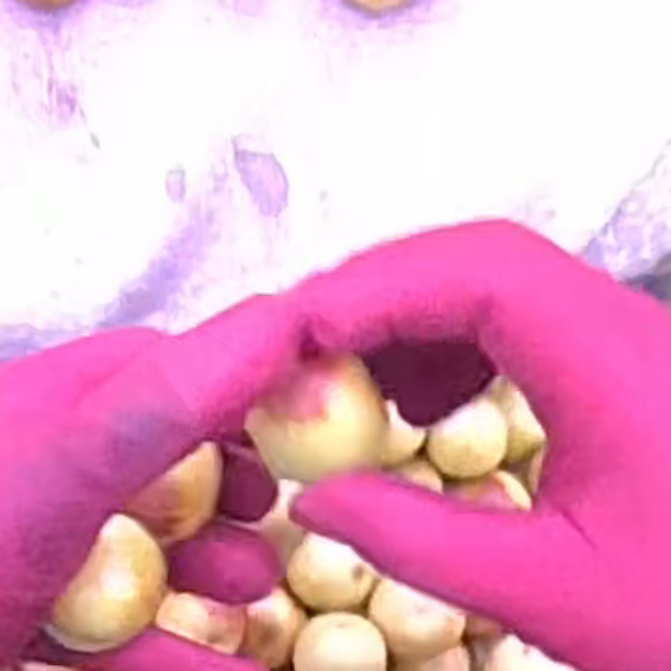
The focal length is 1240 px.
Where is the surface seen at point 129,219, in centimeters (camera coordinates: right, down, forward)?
(-6.4, -3.5, 38.4)

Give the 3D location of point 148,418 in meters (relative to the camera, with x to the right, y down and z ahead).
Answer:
(-0.036, 0.016, 0.239)

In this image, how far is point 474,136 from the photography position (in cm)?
42.6

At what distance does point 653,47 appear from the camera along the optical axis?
0.44 m

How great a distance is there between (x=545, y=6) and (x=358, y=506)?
9.25 inches

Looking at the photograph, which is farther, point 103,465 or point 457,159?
point 457,159

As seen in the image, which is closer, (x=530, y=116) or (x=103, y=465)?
(x=103, y=465)

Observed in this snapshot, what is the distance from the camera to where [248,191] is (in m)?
0.40

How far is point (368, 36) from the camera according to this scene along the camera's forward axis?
1.413ft

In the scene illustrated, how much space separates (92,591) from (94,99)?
0.19m

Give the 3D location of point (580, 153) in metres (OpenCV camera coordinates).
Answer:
(0.079, -0.058, 0.427)

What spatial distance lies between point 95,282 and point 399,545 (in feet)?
0.51

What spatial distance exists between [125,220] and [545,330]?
17.4 centimetres

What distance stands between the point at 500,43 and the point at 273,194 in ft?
0.31

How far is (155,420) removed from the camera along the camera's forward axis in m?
0.24

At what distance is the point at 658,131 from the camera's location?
43.0cm

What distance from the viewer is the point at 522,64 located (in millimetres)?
435

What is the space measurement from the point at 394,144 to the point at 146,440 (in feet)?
0.67

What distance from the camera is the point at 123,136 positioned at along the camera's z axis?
1.320ft

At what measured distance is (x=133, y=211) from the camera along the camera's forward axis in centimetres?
38.5

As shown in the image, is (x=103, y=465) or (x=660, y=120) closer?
(x=103, y=465)
